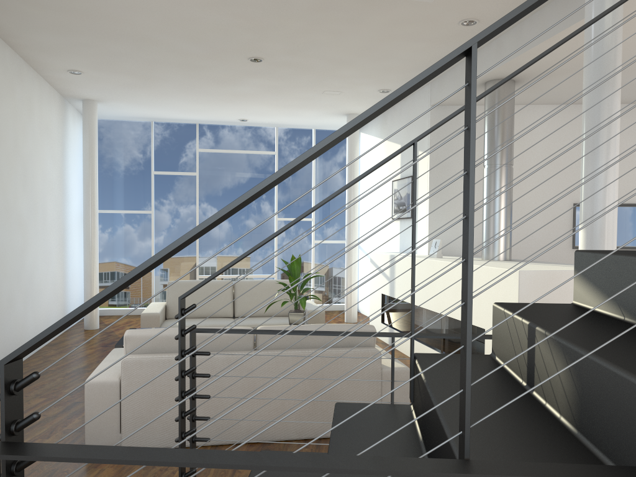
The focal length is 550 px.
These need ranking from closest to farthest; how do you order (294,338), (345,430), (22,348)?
(22,348) → (345,430) → (294,338)

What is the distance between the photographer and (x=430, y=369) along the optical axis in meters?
1.53

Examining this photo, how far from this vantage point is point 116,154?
679cm

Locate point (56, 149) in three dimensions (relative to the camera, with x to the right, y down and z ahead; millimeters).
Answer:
(-2548, -1008, 5360)

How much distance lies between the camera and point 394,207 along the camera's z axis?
19.3 feet

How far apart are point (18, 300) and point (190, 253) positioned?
2.83 m

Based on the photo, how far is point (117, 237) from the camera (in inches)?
269

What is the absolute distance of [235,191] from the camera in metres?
7.10

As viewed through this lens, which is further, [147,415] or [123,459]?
[147,415]

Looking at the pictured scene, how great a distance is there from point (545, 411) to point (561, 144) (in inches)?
169

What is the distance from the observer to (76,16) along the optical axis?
3.50 meters

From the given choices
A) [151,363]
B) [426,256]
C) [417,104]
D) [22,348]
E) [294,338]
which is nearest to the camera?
[22,348]

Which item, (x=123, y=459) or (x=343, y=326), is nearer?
(x=123, y=459)

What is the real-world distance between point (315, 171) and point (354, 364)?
188 inches

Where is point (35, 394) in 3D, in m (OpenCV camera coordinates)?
(-1.79, 0.90, 3.50)

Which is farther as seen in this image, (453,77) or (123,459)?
(453,77)

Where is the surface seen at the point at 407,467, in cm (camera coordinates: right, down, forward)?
(13, 31, 79)

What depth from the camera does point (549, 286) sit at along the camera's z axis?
3082 millimetres

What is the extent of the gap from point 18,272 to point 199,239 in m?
2.87

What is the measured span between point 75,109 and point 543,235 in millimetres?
5099

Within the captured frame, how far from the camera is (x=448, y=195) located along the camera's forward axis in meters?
5.01

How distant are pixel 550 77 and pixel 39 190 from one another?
4.29 metres

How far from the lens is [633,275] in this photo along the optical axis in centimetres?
133
